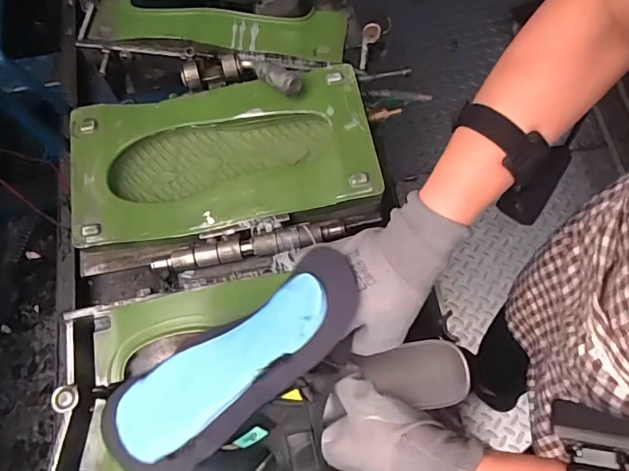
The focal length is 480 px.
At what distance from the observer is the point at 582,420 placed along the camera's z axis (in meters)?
0.362

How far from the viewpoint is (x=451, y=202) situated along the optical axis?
1.253 feet

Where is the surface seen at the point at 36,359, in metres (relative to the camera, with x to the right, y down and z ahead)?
(-0.774, 0.346, 1.333)

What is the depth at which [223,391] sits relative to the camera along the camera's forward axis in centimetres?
40.5

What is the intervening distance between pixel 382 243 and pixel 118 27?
530 millimetres

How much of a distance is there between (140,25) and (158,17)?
0.029m

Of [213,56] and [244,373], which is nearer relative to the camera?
[244,373]

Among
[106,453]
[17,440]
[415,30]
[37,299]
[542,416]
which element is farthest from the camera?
[415,30]

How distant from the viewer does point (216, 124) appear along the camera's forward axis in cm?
62.2

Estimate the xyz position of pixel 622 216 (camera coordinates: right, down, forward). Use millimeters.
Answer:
(257, -16, 400)

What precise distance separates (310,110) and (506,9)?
4.806ft

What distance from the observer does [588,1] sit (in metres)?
0.336

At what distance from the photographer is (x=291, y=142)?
0.636 metres

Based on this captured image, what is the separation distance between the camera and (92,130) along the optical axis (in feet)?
1.941

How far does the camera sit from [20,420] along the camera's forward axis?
49.69 inches

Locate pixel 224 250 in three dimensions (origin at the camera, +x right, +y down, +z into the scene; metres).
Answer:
(-0.100, 0.017, 0.531)

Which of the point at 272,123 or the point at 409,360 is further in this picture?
the point at 272,123

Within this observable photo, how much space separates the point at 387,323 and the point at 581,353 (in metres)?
0.173

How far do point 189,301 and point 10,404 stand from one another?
1095 mm

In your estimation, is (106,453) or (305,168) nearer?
(106,453)

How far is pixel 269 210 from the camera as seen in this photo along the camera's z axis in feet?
1.818

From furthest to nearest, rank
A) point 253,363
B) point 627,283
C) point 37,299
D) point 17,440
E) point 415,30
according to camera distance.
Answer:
point 415,30
point 37,299
point 17,440
point 253,363
point 627,283

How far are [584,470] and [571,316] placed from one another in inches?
6.76
